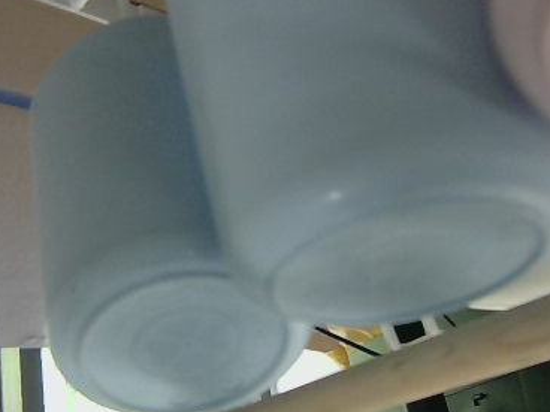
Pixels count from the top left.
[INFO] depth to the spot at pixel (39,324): 64 cm
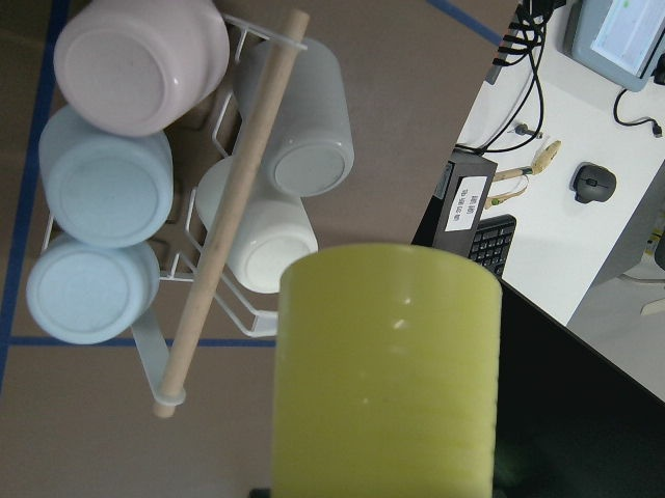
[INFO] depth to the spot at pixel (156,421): 53 cm
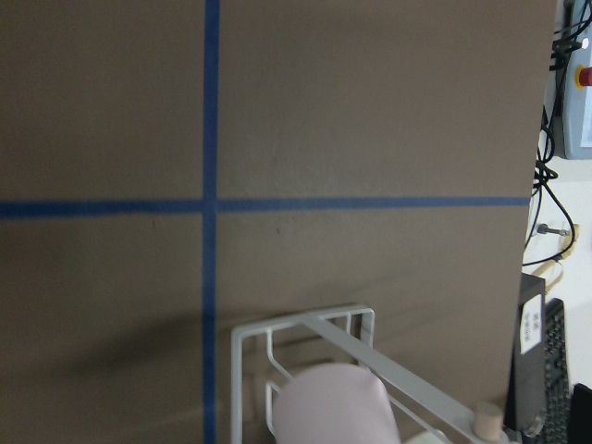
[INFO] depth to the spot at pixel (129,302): 28 cm
